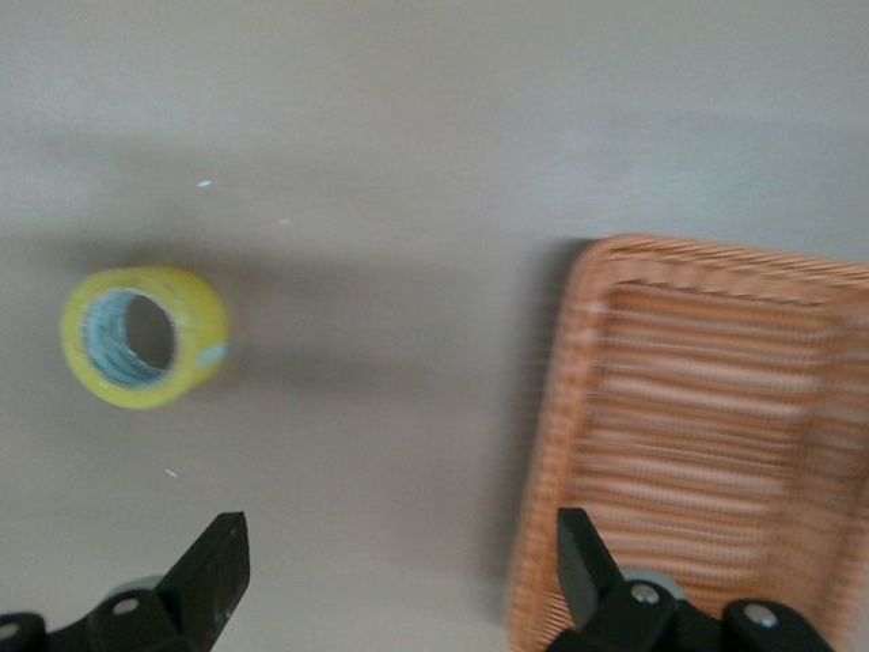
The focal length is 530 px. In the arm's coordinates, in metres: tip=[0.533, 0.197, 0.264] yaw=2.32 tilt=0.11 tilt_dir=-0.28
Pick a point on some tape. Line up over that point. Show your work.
Tape: pixel (103, 360)
Going straight down, the gripper lands at: (452, 348)
Offset right in the image: about -0.260 m
Offset up in the image: about -0.002 m
Image right, in the arm's axes = (cos(yaw), sin(yaw)) = (cos(2.32), sin(2.32)) = (-0.681, 0.732)
Image up, in the arm's axes = (-sin(yaw), cos(yaw)) = (-0.732, -0.681)
Move = offset right * image right + offset up * image up = -0.260 * (-0.681, 0.732) + (-0.002) * (-0.732, -0.681) = (0.179, -0.189) m
Goal = tip + move = (0.533, 0.197) + (0.179, -0.189) = (0.712, 0.008) m
Distance to move = sqrt(0.179^2 + (-0.189)^2) = 0.260 m
Already lined up (within 0.02 m)? 0.260 >= 0.02, so no
